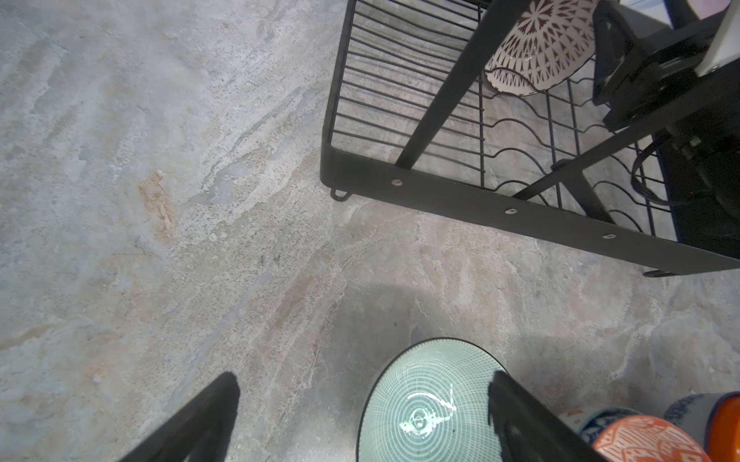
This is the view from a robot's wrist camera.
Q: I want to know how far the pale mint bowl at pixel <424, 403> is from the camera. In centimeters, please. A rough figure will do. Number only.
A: 20
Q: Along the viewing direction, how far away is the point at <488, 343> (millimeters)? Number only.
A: 234
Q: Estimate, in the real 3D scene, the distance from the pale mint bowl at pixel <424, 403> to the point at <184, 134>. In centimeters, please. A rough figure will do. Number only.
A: 28
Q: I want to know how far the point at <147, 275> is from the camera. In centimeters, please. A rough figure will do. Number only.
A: 19
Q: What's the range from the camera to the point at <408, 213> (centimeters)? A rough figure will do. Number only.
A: 25
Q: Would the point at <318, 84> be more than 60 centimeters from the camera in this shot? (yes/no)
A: No.
